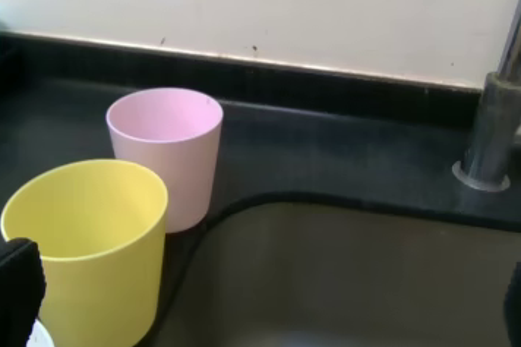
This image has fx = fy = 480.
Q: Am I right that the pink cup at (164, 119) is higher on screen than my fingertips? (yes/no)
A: Yes.
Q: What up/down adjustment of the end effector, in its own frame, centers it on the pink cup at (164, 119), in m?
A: It's 0.102 m down in the gripper's frame.
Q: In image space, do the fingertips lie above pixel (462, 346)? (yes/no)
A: Yes.
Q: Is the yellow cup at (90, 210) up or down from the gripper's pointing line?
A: Go down.
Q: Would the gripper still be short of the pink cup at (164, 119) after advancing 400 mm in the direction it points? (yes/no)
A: no
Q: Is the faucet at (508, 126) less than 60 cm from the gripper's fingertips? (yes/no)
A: yes
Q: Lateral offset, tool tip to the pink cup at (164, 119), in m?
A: About 0.085 m left.
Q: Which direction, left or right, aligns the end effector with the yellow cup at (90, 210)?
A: left
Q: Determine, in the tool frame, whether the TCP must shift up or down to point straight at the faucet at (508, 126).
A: You'd move down.
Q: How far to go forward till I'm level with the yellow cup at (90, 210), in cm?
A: Close to 13.8 cm.
